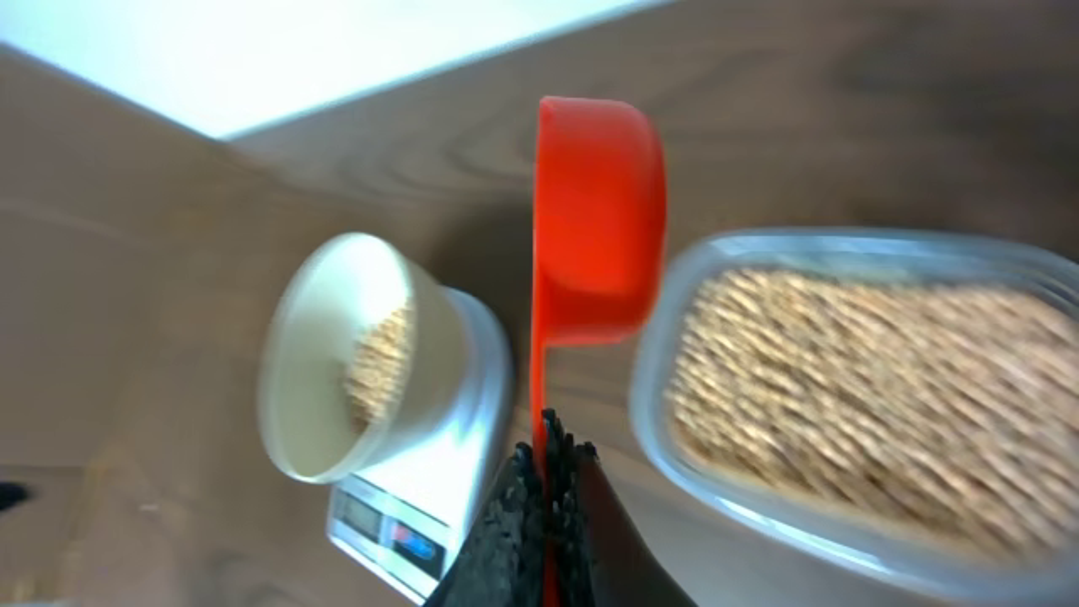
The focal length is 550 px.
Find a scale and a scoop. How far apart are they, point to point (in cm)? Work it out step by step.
Scale: pixel (402, 503), depth ≈ 40.3 cm
Scoop: pixel (601, 188), depth ≈ 11.0 cm
Offset in the image plane ≈ 20.5 cm
Depth offset = 40.3 - 11.0 = 29.3 cm
Distance = √(offset in the image plane² + depth offset²) = √(20.5² + 29.3²) = 35.8 cm
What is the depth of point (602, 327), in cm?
11.3
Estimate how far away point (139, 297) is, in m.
0.929
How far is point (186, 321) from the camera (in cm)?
83.6
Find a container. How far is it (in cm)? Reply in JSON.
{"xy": [874, 255], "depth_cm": 21.0}
